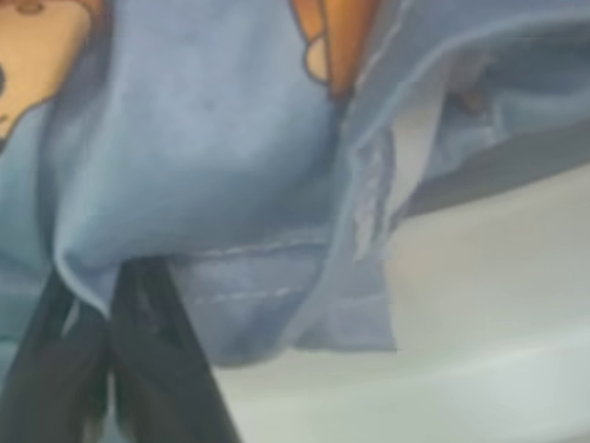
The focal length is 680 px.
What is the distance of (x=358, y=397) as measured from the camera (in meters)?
0.175

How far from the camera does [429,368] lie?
17.4cm

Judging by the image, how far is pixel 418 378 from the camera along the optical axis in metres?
0.175

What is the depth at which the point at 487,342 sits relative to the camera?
0.170m

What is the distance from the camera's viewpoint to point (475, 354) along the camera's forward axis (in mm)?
172
